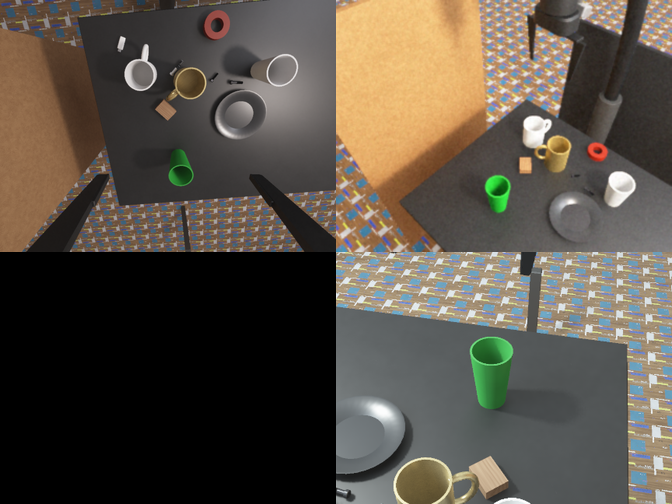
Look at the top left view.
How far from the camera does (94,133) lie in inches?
40.68

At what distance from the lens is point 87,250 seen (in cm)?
192.6

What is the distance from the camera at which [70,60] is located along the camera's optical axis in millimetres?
839

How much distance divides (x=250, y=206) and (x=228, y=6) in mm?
1878

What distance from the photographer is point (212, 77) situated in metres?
0.47

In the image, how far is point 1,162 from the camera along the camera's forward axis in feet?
1.51

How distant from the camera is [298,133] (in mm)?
533

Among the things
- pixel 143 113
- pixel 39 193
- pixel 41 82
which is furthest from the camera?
pixel 41 82

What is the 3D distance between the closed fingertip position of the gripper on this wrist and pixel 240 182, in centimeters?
55.2

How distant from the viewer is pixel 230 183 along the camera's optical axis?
594 mm

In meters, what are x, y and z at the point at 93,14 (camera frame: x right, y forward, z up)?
(-0.522, 1.168, 0.782)

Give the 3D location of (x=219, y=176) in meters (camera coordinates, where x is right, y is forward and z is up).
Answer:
(0.180, 0.583, -0.175)

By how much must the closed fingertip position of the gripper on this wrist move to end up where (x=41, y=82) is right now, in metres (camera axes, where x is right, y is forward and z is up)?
(-0.485, 0.504, 0.201)

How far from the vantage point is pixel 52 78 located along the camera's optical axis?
0.69 metres

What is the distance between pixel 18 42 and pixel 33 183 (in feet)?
1.52

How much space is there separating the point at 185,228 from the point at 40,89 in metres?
1.48

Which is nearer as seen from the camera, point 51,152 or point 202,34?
point 202,34

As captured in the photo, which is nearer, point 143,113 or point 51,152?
point 143,113

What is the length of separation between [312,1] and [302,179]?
540 mm

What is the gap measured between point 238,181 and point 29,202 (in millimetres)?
698

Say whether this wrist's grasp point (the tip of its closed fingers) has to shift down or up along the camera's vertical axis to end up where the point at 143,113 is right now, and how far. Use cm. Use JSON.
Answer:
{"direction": "up", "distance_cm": 7.5}

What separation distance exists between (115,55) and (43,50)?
413 mm

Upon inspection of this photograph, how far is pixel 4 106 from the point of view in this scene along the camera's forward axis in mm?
481

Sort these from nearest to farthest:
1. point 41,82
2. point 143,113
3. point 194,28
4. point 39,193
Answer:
point 194,28 → point 143,113 → point 39,193 → point 41,82

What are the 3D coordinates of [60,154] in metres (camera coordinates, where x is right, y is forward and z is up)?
(-0.452, 0.705, -0.118)

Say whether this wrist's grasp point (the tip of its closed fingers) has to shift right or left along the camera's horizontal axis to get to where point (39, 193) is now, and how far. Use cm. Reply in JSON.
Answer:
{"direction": "left", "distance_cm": 45.4}

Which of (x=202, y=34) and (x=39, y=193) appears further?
(x=39, y=193)
